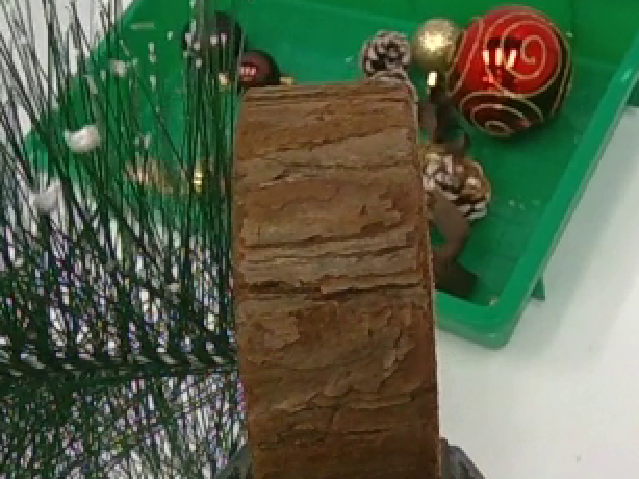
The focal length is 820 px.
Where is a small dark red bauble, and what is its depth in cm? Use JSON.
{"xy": [513, 71], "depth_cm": 47.6}
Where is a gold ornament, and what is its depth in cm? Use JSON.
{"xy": [438, 36], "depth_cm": 54.6}
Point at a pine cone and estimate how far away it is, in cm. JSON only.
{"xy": [388, 51], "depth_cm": 55.0}
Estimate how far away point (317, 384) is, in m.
0.109
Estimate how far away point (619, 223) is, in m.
0.489
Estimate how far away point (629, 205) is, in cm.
49.3
